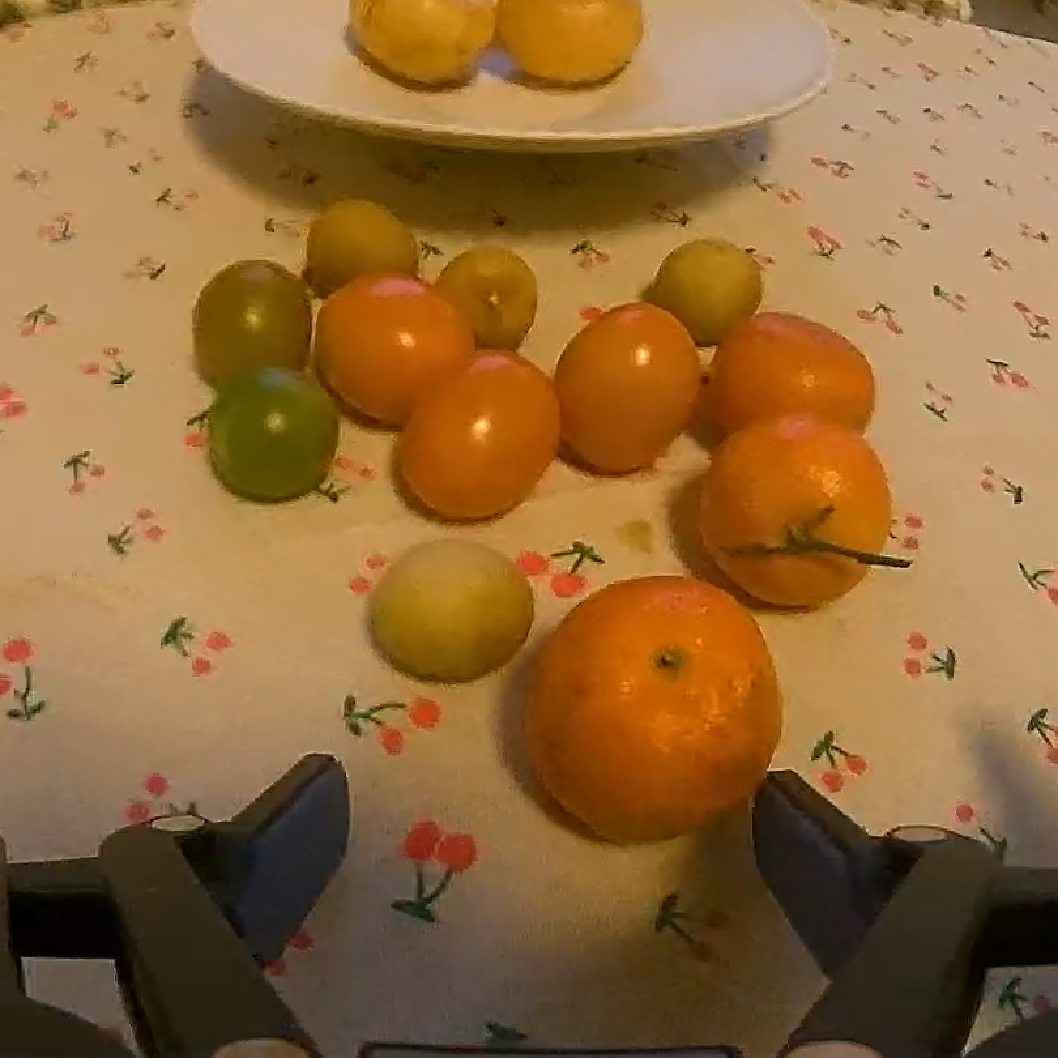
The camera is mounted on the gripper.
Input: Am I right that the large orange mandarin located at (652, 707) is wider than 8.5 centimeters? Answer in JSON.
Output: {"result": false}
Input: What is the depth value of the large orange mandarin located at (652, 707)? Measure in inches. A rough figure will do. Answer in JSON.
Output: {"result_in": 6}
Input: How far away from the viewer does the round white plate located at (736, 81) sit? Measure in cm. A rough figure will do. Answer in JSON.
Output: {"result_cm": 29}
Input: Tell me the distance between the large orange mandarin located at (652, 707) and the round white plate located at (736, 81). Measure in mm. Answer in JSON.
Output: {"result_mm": 234}
